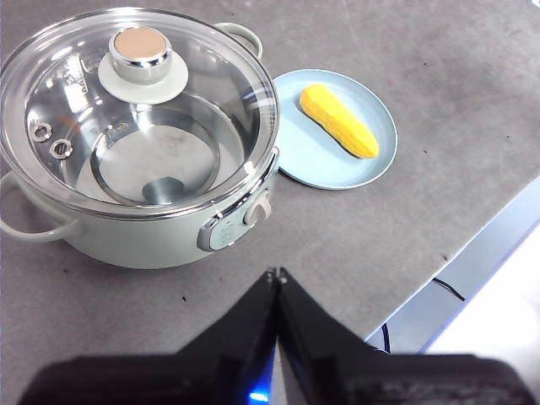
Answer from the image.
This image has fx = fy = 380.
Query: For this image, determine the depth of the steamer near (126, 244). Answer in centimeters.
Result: 32.6 centimeters.
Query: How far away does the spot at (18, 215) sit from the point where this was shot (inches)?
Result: 16.2 inches.
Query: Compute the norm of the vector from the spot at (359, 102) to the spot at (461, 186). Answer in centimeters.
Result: 18.5 centimeters.
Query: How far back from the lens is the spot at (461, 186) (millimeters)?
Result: 530 millimeters.
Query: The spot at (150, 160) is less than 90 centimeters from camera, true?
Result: Yes.
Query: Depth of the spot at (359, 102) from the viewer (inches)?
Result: 21.9 inches.
